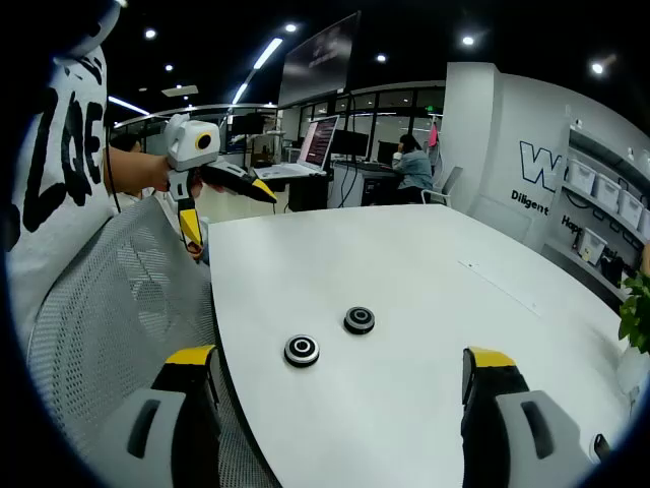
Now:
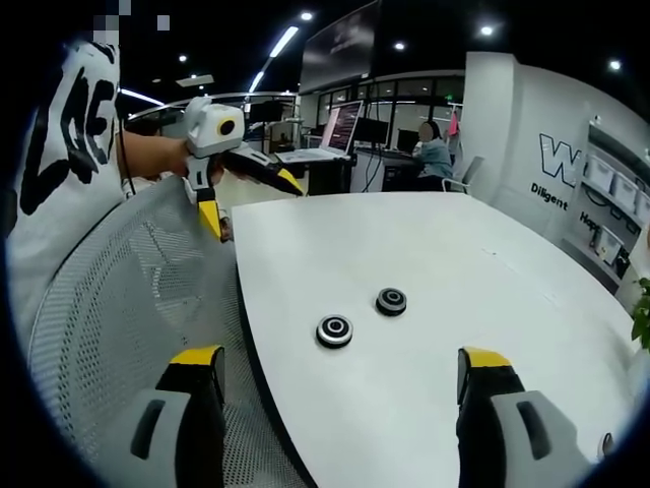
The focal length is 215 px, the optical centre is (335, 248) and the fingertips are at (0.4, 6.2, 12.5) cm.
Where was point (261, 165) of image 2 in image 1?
[237, 176]
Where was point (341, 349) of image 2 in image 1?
[308, 368]
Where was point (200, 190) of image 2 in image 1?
[181, 200]
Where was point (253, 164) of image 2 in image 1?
[229, 176]
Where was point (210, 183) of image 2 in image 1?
[190, 194]
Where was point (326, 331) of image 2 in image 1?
[293, 351]
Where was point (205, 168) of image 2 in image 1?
[185, 180]
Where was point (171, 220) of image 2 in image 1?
[153, 236]
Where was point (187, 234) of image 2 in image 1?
[168, 249]
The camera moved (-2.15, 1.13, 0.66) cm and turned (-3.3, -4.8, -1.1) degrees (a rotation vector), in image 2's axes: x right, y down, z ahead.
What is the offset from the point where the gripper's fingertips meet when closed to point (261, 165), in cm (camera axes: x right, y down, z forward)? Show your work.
In image 1: (237, 176)
Lens distortion: too large to triangulate
Depth: about 26.9 cm
Right of the camera: about -10.2 cm
Down from the camera: about -11.6 cm
From the fingertips = (right, down, depth) - fingertips = (-10.2, -11.6, 26.9) - (0.4, 6.2, 12.5) = (-10.6, -17.8, 14.4) cm
Between the fingers? no
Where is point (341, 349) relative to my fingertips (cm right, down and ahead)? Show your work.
In image 1: (308, 368)
Lens distortion: too large to triangulate
Depth: about 23.4 cm
Right of the camera: about 0.7 cm
Down from the camera: about 11.9 cm
From the fingertips = (right, down, depth) - fingertips = (0.7, 11.9, 23.4) - (0.4, 6.2, 12.5) = (0.3, 5.7, 10.9) cm
Between the fingers? no
